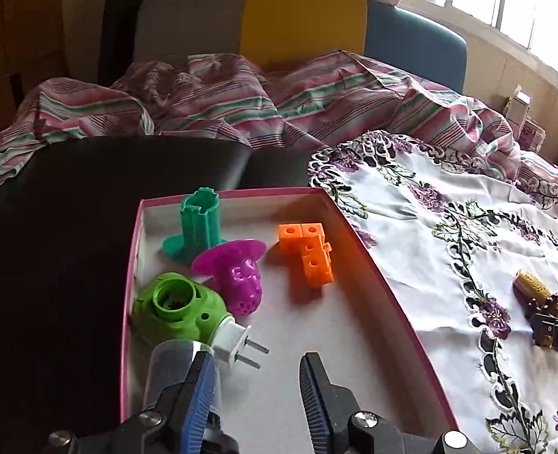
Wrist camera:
**Question:** Is it the case that the spot at (x=311, y=74) lies farther from the camera than the spot at (x=464, y=427)? (Y/N)
**Answer:** Y

**Question:** What is the Euclidean distance between the spot at (x=483, y=155) and the spot at (x=356, y=108)?
**Answer:** 29.8 cm

**Question:** From this vantage point, how far off is the spot at (x=125, y=139)?
**Answer:** 48.4 cm

**Question:** Say the depth of the spot at (x=39, y=261).
**Answer:** 24.6 cm

**Question:** What's nearer the camera in this picture, the spot at (x=443, y=64) or the spot at (x=483, y=155)?
**Answer:** The spot at (x=483, y=155)

**Question:** How far back from the lens is the spot at (x=356, y=108)?
**Answer:** 64.1 cm

